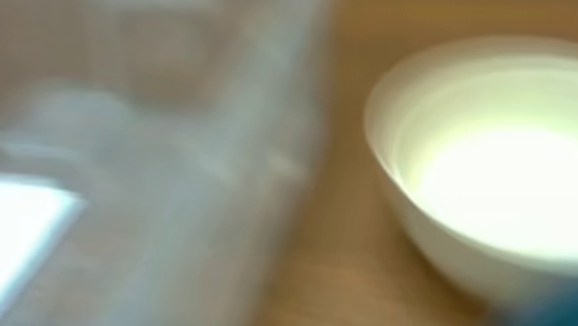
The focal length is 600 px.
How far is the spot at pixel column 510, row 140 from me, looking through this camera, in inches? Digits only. 14.8
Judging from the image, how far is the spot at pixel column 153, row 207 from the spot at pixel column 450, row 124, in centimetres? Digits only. 19.6
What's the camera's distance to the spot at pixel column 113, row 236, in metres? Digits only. 0.370
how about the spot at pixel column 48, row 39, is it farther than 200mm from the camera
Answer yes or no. Yes
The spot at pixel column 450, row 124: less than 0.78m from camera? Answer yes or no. Yes
